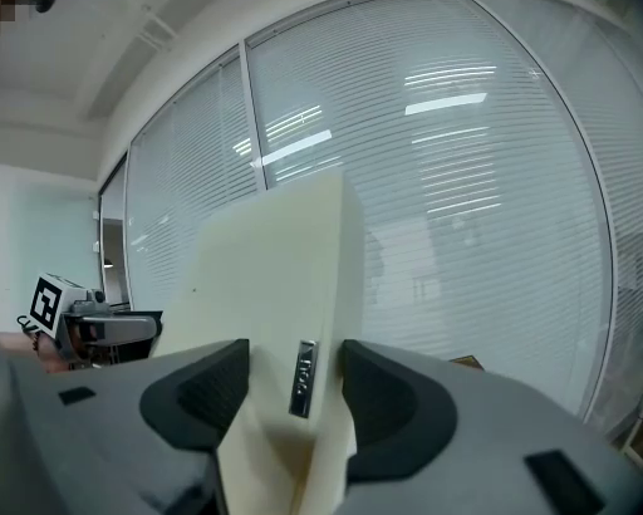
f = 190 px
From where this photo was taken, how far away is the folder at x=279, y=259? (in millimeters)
120 millimeters

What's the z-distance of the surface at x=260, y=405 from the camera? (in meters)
0.097 meters

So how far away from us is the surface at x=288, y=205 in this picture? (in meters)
0.132 meters

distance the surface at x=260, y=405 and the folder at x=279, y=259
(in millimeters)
93 millimeters

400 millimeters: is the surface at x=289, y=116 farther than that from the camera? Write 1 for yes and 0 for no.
1

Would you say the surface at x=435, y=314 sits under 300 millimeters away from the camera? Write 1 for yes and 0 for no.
0

